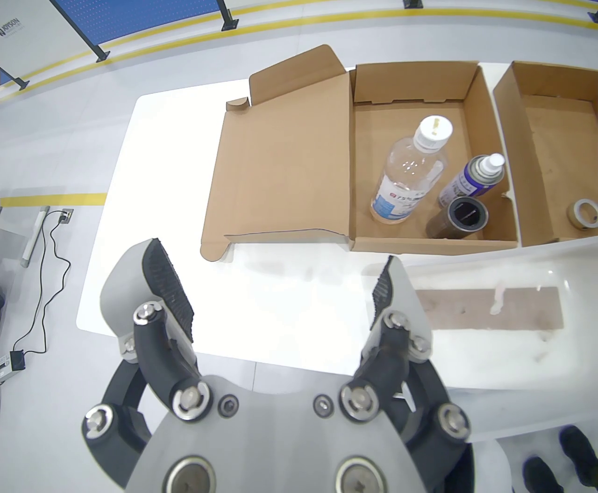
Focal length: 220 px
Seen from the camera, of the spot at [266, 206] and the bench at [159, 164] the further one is the bench at [159, 164].
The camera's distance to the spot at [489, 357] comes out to 300 mm.
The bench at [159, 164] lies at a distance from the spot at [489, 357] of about 707 mm.
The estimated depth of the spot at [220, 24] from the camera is 1847 mm.
